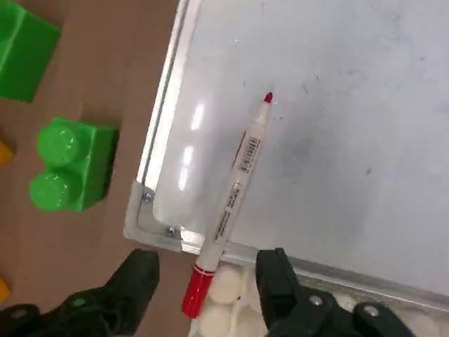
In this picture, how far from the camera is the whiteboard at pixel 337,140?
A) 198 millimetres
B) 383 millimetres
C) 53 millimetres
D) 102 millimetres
A) 198 millimetres
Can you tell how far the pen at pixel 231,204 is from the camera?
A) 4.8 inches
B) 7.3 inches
B) 7.3 inches
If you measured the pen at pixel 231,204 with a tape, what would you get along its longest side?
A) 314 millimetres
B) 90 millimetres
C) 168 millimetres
C) 168 millimetres
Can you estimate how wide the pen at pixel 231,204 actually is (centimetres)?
1.5 centimetres
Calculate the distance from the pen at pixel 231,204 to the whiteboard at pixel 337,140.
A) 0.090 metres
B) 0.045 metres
A) 0.090 metres
